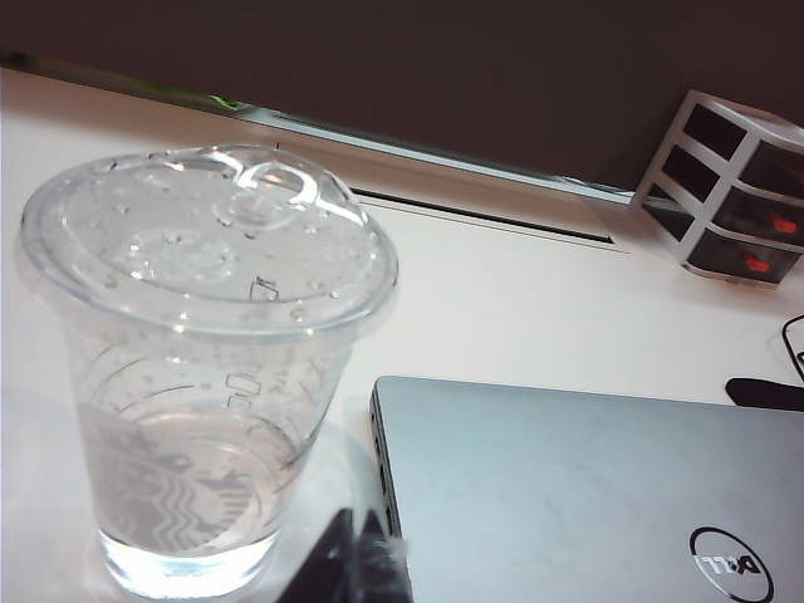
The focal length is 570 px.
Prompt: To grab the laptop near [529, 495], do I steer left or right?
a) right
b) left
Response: a

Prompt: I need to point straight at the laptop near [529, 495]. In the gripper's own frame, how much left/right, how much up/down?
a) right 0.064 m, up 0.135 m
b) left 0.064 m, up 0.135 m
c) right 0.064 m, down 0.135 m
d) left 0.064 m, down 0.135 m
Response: c

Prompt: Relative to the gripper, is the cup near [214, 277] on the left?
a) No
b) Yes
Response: b

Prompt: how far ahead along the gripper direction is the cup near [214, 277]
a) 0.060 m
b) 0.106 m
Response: a

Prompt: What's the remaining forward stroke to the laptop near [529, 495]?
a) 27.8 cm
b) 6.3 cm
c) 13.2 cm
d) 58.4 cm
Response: c

